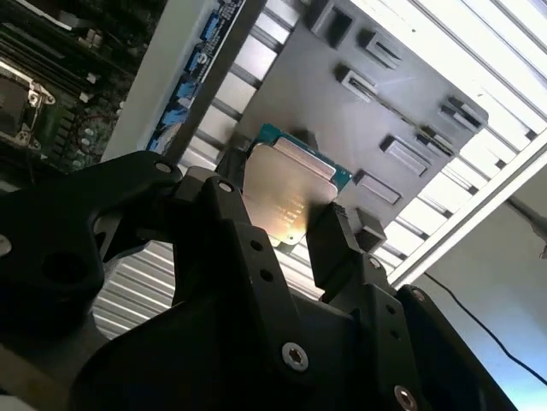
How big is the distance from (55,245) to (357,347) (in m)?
0.07

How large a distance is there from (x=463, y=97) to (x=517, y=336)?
192.9 centimetres

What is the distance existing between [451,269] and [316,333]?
165.3 centimetres

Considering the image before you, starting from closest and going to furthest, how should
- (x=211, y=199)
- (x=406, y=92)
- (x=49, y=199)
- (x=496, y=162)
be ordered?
(x=49, y=199), (x=211, y=199), (x=406, y=92), (x=496, y=162)

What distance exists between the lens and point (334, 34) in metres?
0.30

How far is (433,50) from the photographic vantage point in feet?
1.08

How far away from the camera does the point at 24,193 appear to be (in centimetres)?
7.1

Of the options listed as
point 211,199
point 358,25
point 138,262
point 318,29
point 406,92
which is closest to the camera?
point 211,199

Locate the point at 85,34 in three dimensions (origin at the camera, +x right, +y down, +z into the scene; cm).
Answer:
(-14.1, -12.8, 25.1)

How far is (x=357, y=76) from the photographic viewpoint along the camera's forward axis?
31.0 centimetres

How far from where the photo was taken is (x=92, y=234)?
0.234 feet

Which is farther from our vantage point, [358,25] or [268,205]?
[358,25]

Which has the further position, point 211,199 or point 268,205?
point 268,205

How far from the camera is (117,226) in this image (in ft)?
0.29

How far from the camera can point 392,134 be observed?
0.36m

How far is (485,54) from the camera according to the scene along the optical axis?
12.96 inches

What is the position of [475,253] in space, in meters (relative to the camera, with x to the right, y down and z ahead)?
(0.883, 0.209, 1.459)

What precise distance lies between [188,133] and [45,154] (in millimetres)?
157

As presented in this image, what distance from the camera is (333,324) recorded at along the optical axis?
86 millimetres

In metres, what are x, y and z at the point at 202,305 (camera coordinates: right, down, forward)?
(-0.016, 0.022, 0.075)

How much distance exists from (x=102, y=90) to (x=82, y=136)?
0.06 meters

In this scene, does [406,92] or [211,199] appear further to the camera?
[406,92]

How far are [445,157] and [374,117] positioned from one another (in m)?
0.08
